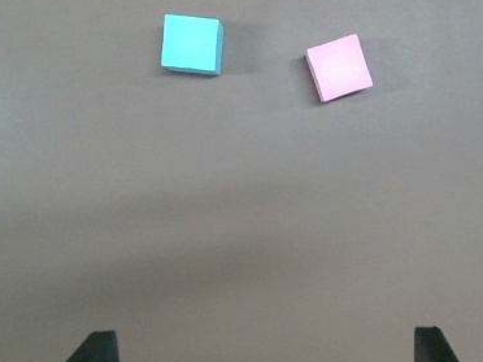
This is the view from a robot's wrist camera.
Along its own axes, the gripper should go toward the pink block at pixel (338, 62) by 2.2 inches to the right and 4.5 inches up.
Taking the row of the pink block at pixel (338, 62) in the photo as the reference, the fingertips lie below it.
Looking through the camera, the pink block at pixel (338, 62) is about 22.5 inches away.
